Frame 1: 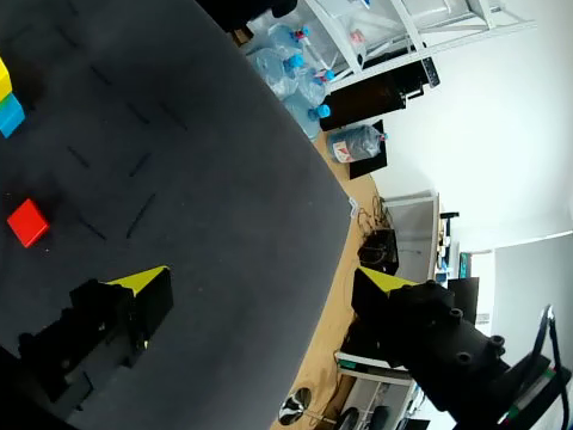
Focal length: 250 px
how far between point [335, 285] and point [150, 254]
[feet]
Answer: 5.5 feet.
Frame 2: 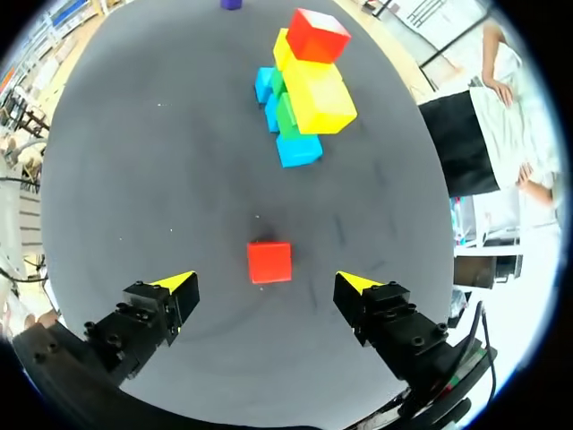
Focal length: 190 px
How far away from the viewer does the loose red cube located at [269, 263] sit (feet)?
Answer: 0.5 feet.
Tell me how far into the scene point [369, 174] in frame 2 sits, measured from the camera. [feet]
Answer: 0.7 feet.
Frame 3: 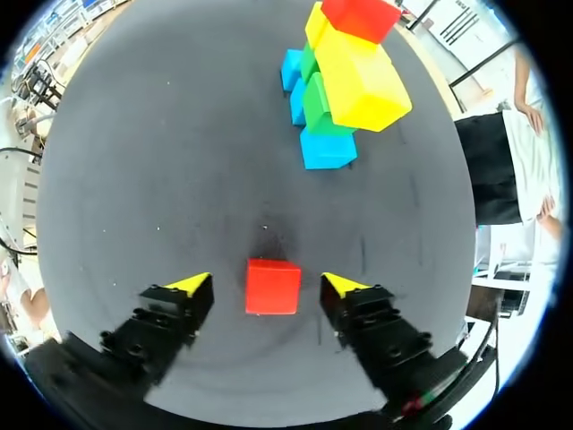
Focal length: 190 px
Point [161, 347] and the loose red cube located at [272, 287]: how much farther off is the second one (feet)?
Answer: 0.2 feet.
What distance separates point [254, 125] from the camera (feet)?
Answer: 0.5 feet.
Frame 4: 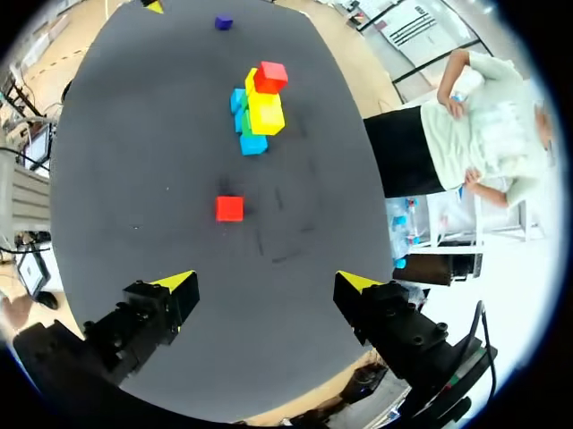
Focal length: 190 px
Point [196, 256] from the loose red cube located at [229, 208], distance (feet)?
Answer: 0.3 feet.
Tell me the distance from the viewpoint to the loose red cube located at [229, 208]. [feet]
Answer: 0.8 feet.
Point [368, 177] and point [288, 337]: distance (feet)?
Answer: 1.2 feet.
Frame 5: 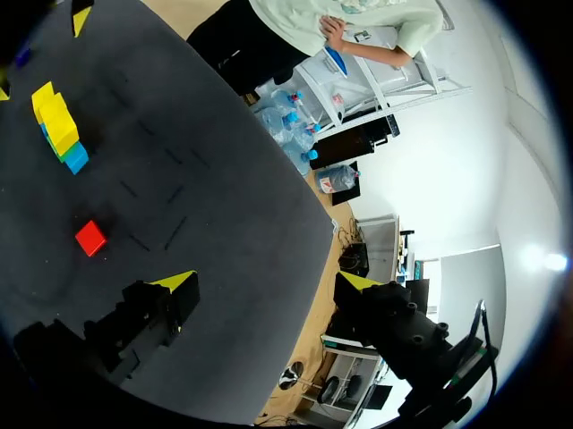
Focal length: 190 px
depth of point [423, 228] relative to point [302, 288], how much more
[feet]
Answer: 5.1 feet.
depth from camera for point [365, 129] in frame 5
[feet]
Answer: 4.9 feet.
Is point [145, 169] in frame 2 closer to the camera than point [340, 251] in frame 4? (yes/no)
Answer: Yes.
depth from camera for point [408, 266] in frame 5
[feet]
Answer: 6.9 feet.
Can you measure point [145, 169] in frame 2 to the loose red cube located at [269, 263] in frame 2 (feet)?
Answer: 0.5 feet.
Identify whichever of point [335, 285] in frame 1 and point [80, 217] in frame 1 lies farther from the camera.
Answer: Point [335, 285] in frame 1.
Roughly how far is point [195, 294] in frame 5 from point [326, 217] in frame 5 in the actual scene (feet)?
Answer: 1.6 feet.
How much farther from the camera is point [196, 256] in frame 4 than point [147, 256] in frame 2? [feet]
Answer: 0.3 feet.
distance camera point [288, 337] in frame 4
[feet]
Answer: 0.9 feet.
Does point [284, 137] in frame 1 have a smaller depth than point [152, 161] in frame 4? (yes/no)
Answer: No.
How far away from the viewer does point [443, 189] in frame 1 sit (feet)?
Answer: 6.9 feet.
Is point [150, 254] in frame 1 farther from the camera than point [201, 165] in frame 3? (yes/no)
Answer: Yes.
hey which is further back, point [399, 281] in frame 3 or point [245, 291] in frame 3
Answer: Point [399, 281] in frame 3.
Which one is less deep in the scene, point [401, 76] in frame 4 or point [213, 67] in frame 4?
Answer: Point [213, 67] in frame 4.
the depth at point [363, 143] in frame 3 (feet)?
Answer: 0.5 feet.
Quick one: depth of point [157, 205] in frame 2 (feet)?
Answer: 0.5 feet.
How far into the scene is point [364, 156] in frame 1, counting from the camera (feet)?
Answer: 5.8 feet.
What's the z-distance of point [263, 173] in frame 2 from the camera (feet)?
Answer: 0.6 feet.
